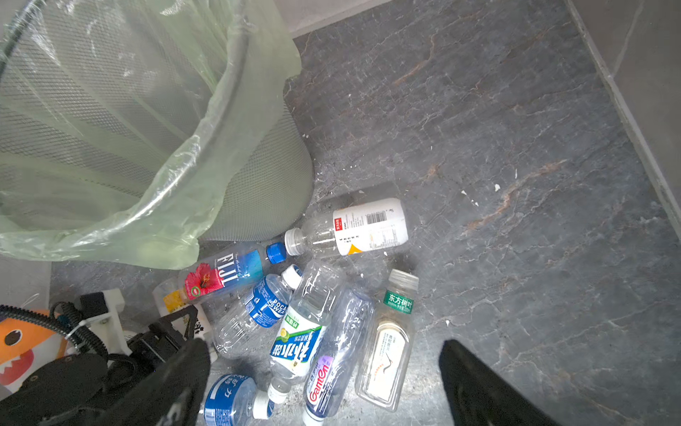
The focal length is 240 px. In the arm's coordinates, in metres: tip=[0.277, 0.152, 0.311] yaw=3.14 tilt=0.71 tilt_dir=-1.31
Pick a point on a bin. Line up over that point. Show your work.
Bin: pixel (265, 185)
Going straight down, the gripper lands at: (370, 289)
Error right in the picture ≈ -0.100 m
Error up in the picture ≈ 0.112 m
Picture right, in the arm's axes = (cos(yaw), sin(yaw)) = (cos(3.14), sin(3.14)) = (-1.000, 0.002)
Picture up, in the arm's axes = (-sin(yaw), cos(yaw)) = (-0.002, -1.000)
Move = error right * picture right + error up * picture up = -0.100 * (-1.000, 0.002) + 0.112 * (-0.002, -1.000) = (0.100, -0.112) m
New position = tip + move = (0.277, 0.152) + (0.100, -0.112) = (0.377, 0.040) m
Length of the move = sqrt(0.100^2 + (-0.112)^2) = 0.150 m
Lined up before the move (within 0.02 m)? 0.150 >= 0.02, so no
